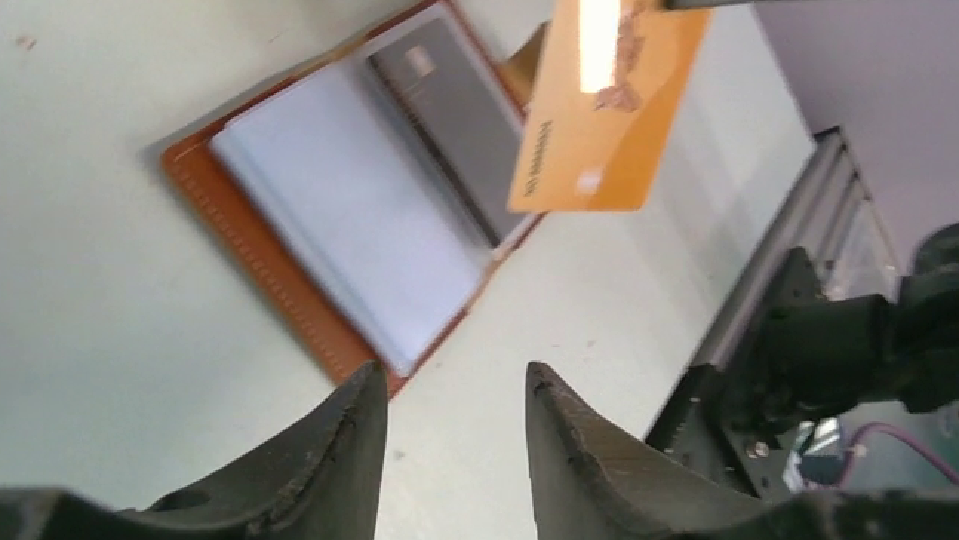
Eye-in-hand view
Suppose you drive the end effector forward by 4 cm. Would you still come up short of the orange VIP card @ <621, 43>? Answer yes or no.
Yes.
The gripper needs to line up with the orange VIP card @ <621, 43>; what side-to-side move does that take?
Best guess: 5 cm right.
